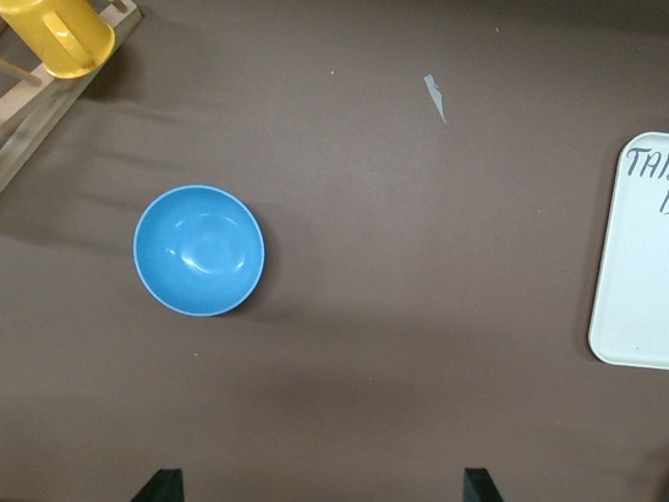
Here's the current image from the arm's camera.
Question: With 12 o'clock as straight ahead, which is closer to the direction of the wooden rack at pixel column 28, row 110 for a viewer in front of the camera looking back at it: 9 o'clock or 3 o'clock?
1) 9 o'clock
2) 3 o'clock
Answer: 2)

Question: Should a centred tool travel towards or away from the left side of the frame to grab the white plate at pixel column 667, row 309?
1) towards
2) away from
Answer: 2)

